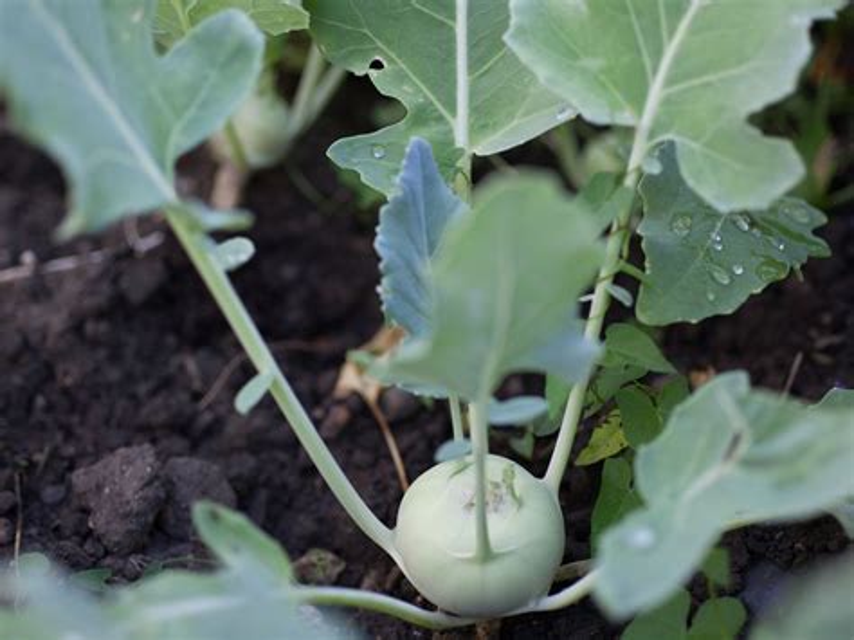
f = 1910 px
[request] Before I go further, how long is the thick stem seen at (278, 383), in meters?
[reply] 0.171
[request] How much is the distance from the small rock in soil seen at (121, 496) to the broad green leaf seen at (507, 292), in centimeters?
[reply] 29.6
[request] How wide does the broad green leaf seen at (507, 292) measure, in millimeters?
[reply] 80
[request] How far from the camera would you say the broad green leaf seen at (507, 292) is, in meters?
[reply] 0.679
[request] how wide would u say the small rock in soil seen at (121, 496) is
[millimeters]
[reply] 50
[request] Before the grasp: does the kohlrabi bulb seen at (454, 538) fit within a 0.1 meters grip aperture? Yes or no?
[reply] yes
